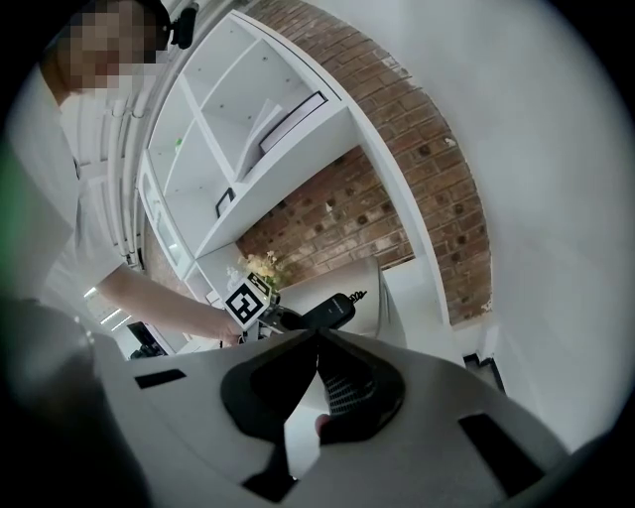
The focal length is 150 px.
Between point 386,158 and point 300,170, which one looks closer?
point 386,158

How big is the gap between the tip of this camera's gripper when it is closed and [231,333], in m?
0.25

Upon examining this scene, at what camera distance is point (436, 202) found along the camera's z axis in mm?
434

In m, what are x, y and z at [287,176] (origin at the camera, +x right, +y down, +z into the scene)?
(-0.084, -0.212, 0.364)

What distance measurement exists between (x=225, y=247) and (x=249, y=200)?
0.40 m

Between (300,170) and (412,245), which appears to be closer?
(300,170)

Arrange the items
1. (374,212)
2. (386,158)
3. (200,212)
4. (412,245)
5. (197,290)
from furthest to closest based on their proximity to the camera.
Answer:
1. (197,290)
2. (200,212)
3. (374,212)
4. (412,245)
5. (386,158)

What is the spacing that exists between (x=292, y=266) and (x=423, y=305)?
579mm

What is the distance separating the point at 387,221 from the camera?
1.701 feet

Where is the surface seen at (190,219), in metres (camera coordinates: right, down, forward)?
(-0.567, -0.163, 0.539)

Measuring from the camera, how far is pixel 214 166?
0.53 metres

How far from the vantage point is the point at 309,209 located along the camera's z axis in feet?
1.96

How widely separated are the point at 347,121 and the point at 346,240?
421 mm

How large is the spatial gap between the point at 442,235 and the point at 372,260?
401mm

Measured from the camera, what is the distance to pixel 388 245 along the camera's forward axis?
552mm

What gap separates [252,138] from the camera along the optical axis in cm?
23.5

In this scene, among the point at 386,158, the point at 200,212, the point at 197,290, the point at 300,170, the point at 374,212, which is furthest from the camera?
the point at 197,290

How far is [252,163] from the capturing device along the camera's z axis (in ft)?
0.94

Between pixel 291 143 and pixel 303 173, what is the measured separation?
17.1cm

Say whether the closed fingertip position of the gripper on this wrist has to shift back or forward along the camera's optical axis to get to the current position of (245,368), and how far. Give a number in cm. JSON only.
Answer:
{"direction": "back", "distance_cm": 5.8}

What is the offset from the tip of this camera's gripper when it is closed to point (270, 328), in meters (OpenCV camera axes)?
(-0.075, 0.069, 0.126)

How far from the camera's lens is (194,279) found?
2.238 ft

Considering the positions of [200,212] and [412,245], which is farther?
[200,212]

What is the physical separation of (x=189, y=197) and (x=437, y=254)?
3.629ft

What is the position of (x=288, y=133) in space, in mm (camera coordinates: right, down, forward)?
(-58, -231, 233)

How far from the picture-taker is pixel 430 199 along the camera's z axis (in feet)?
1.43

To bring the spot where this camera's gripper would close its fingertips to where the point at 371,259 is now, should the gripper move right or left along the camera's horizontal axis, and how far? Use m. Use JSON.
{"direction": "right", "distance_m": 0.115}
